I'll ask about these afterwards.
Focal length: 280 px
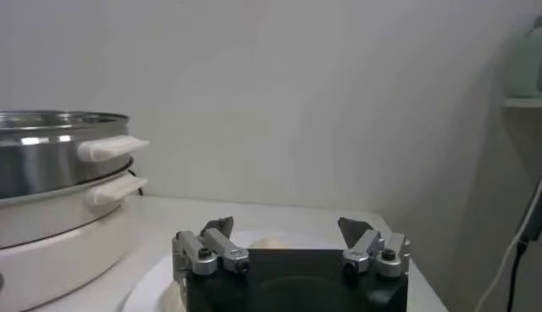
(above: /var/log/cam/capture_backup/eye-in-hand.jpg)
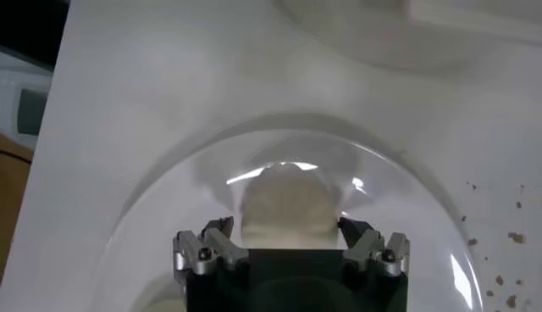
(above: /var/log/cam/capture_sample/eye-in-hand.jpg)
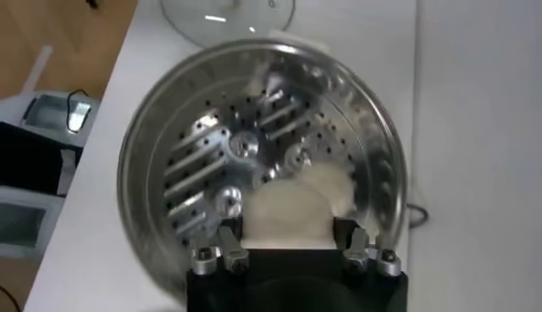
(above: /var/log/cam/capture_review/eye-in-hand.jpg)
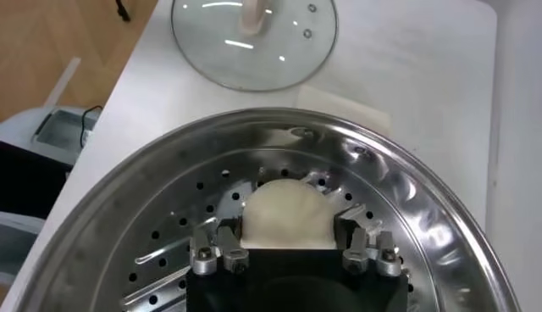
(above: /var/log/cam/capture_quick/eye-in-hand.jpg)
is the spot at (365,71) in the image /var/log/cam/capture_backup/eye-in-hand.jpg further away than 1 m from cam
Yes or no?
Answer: no
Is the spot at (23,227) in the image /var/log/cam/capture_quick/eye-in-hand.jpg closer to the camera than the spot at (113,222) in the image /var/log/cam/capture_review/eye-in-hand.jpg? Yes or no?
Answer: no
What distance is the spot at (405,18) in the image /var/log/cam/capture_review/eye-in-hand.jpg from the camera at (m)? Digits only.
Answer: 0.632
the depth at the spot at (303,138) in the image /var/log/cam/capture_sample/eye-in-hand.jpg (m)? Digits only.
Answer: 0.237
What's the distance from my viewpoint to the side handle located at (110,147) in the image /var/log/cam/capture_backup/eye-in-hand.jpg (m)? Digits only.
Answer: 0.351
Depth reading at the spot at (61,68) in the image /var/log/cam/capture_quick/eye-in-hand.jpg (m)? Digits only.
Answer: 1.234
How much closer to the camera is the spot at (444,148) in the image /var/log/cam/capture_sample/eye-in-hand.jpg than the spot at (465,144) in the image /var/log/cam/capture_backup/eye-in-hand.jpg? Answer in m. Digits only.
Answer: 0.357
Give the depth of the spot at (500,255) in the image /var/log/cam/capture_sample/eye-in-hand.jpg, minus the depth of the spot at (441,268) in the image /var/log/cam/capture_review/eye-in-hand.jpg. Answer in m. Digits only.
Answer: -0.243
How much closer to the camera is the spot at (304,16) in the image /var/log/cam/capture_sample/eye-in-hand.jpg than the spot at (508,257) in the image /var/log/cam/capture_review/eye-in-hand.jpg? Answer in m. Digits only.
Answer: 0.250
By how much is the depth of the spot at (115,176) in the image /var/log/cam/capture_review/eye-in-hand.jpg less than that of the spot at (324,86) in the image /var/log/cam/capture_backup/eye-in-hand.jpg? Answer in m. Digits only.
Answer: 0.151
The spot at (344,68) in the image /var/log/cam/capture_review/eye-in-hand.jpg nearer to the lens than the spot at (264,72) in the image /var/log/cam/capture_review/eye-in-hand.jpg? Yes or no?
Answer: yes
